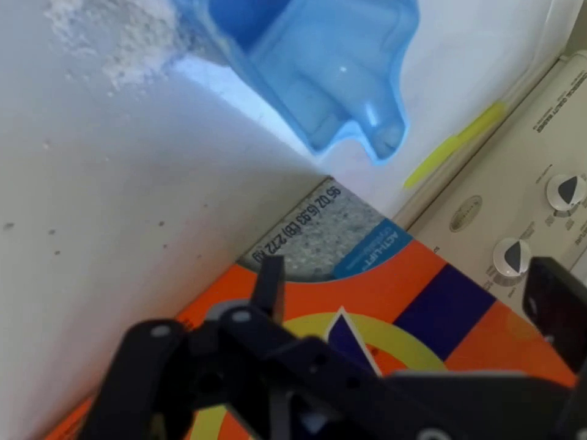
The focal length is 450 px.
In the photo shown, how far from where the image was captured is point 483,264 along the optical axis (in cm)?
44.3

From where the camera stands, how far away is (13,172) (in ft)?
0.460

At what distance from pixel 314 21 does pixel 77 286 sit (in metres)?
0.139

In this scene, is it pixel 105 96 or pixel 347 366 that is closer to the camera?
pixel 347 366

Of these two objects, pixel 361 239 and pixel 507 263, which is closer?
pixel 361 239

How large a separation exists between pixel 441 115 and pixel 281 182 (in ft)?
0.599

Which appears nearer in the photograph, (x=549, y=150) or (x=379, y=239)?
(x=379, y=239)

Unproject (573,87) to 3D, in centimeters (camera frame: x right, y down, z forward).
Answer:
(31.3, -14.8, 48.4)

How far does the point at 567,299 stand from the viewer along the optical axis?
0.424ft

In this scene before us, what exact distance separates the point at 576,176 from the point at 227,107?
16.58 inches

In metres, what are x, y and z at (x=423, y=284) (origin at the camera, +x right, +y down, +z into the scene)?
(0.067, 0.033, 0.226)

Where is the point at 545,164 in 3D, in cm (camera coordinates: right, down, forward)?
(27.2, -6.0, 46.9)

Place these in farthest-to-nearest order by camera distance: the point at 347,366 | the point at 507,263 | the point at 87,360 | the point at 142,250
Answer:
1. the point at 507,263
2. the point at 87,360
3. the point at 142,250
4. the point at 347,366

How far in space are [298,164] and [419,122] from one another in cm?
13.4

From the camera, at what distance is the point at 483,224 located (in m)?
0.452

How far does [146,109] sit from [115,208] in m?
0.042

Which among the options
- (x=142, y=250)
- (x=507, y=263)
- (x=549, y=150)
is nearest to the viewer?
(x=142, y=250)

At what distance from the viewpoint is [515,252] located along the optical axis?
0.439 metres

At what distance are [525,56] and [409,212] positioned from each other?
192 millimetres

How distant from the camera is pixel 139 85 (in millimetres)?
151

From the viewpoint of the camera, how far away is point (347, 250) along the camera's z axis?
9.60 inches

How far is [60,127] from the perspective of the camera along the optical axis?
141mm

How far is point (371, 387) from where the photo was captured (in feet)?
0.267
